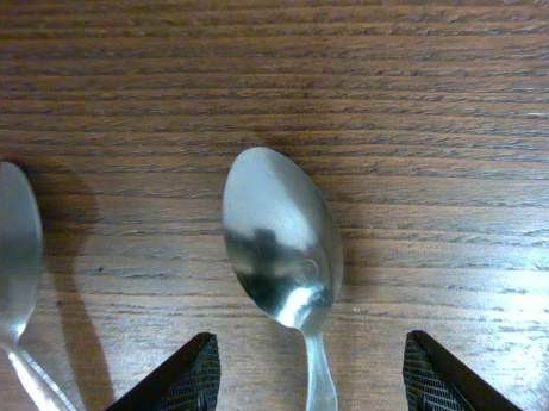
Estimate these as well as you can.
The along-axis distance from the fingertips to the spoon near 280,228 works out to 0.009 metres.
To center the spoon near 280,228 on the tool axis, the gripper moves 0.007 metres to the left and 0.030 metres up.
